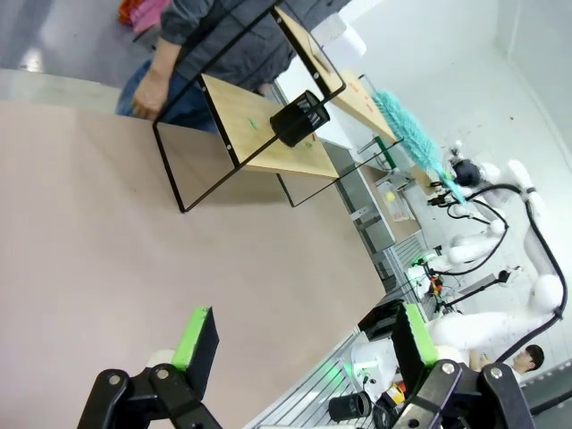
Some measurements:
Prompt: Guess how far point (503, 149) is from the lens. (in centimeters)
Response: 286.5 cm

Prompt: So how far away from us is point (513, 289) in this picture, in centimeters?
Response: 291.8 cm

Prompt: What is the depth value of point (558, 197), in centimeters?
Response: 251.9 cm

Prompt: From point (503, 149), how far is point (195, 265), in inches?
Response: 137.9 in

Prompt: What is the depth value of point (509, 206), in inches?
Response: 112.6 in

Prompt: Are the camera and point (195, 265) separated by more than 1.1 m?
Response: No

